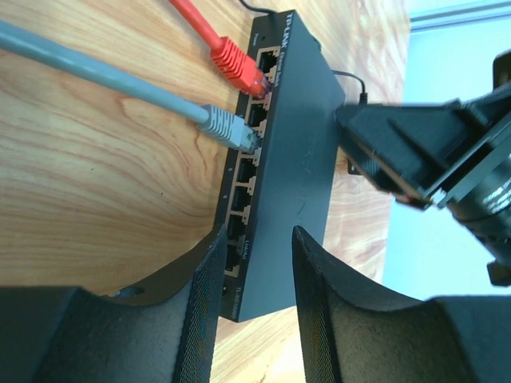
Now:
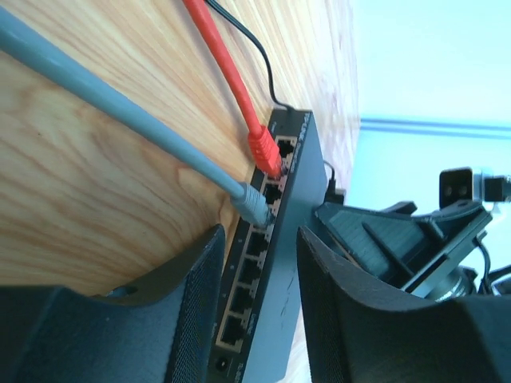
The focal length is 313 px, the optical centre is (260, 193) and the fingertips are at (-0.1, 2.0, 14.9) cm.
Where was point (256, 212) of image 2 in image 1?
[231, 136]
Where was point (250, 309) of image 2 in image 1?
[244, 236]
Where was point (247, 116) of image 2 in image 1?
[199, 29]
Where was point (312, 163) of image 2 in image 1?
[308, 73]
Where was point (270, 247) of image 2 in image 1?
[259, 171]
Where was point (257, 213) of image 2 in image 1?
[234, 137]
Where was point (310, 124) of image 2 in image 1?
[295, 26]
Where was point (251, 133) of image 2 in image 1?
[213, 49]
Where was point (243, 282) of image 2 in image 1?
[235, 210]
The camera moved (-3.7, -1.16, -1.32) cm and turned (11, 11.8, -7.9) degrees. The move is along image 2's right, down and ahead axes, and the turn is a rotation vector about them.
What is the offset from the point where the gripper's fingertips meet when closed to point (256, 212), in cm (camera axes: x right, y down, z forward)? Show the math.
Same point in image 1: (231, 136)
Lens distortion: small
With the camera's turn undone = (231, 136) rotated by (-11, -11.8, 7.9) degrees = (169, 188)
Shift in x = 169 - 256 = -87 px
Pixels from centre = 169 - 260 = -91 px
Depth = (focal length * move right - pixels from centre * move ahead) / shift = (313 * (-3.7) - (-91) * (-1.32)) / (-87) = (-1158.1 - 120.12) / (-87) = -1278.22 / (-87) = 14.7 cm
Right of the camera = (x - centre x) * depth / focal length = (256 - 260) * 14.7 / 313 = -0.2 cm
Down from the camera = (y - centre y) * depth / focal length = (212 - 193) * 14.7 / 313 = 0.9 cm
Offset = (right, down, depth) - fingertips = (-0.2, 0.9, 14.7) - (-0.1, 2.0, 14.9) = (-0.1, -1.1, -0.2) cm
Between the fingers? maybe
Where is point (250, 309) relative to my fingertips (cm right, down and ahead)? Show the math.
Same point in image 1: (244, 236)
Lens distortion: small
With the camera's turn undone = (244, 236) rotated by (-11, -11.8, 7.9) degrees = (165, 295)
Shift in x = 165 - 250 = -85 px
Pixels from centre = 165 - 260 = -95 px
Depth = (focal length * move right - pixels from centre * move ahead) / shift = (313 * (-3.7) - (-95) * (-1.32)) / (-85) = (-1158.1 - 125.4) / (-85) = -1283.5 / (-85) = 15.1 cm
Right of the camera = (x - centre x) * depth / focal length = (250 - 260) * 15.1 / 313 = -0.5 cm
Down from the camera = (y - centre y) * depth / focal length = (309 - 193) * 15.1 / 313 = 5.6 cm
Offset = (right, down, depth) - fingertips = (-0.5, 5.6, 15.1) - (-0.1, 2.0, 14.9) = (-0.4, 3.6, 0.2) cm
Between the fingers? no
